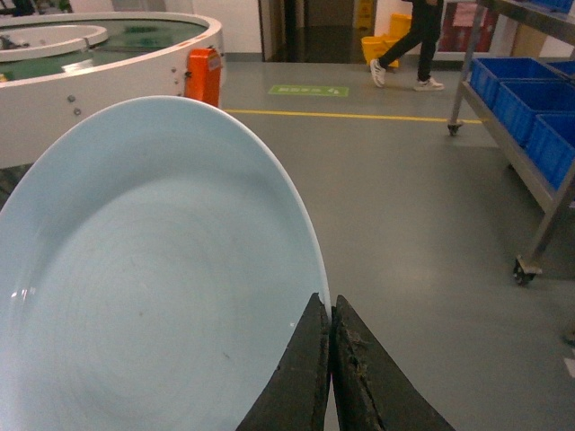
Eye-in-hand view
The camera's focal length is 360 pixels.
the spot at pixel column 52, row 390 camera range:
15cm
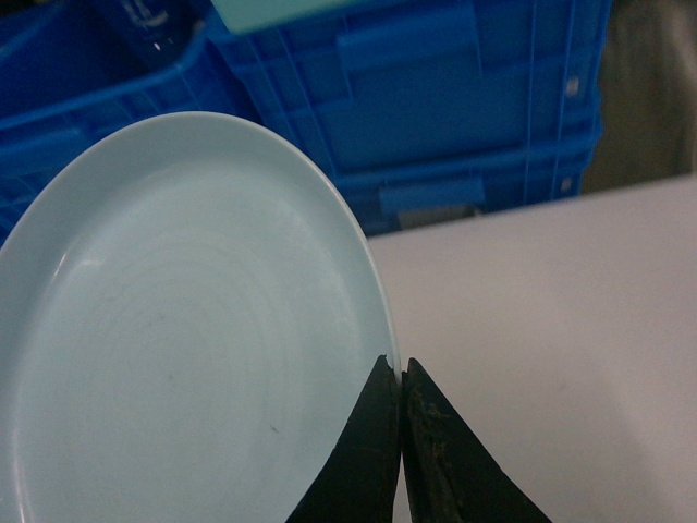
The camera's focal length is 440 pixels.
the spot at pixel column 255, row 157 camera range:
14cm
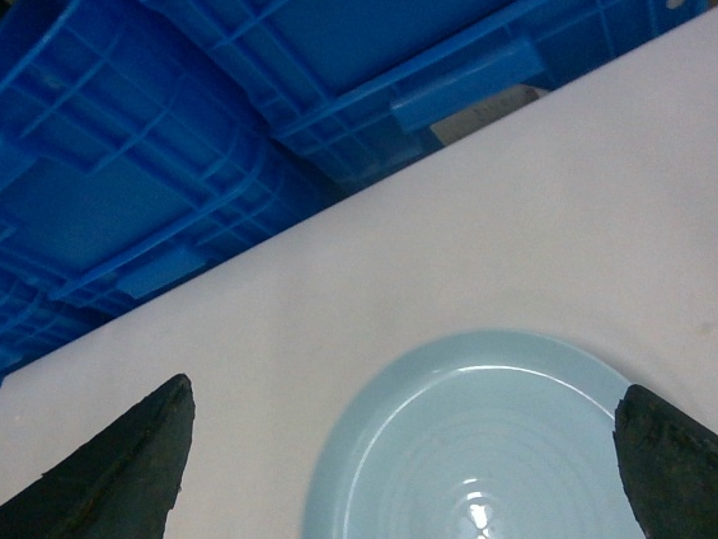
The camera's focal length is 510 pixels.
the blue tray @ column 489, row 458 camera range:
24cm
